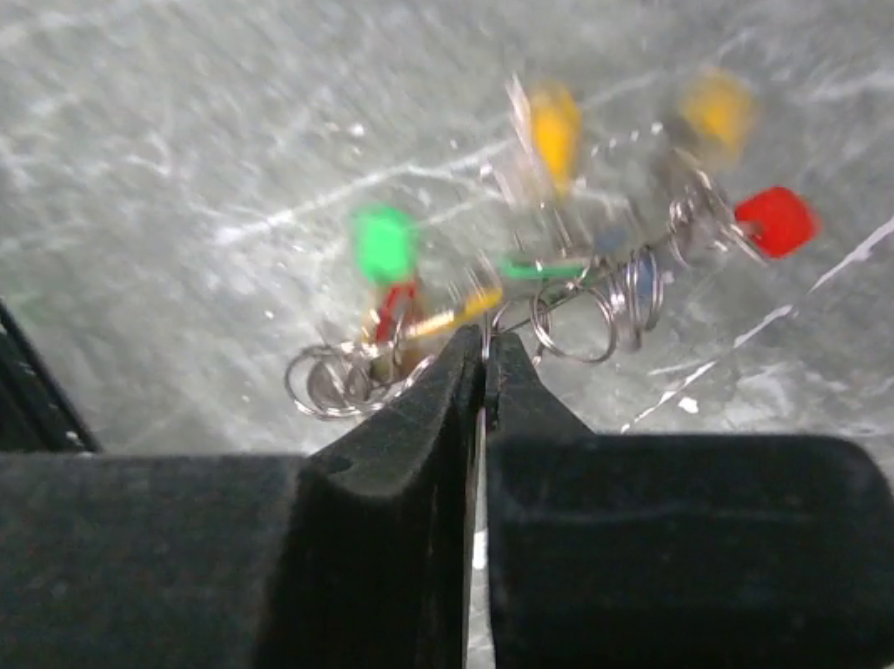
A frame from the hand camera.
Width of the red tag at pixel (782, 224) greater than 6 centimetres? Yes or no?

No

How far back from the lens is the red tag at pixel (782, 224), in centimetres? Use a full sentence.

The camera sees the red tag at pixel (782, 224) at a depth of 29.7 centimetres.

